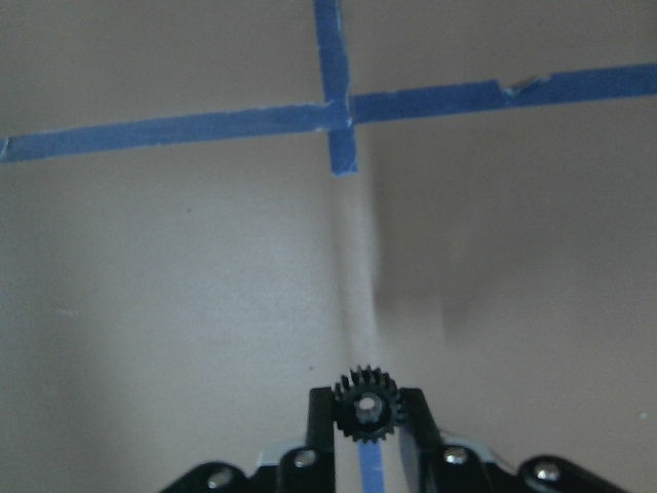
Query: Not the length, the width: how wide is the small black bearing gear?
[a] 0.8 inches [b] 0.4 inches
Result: a
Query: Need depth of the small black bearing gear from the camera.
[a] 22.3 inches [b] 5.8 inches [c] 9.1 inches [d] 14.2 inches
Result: b
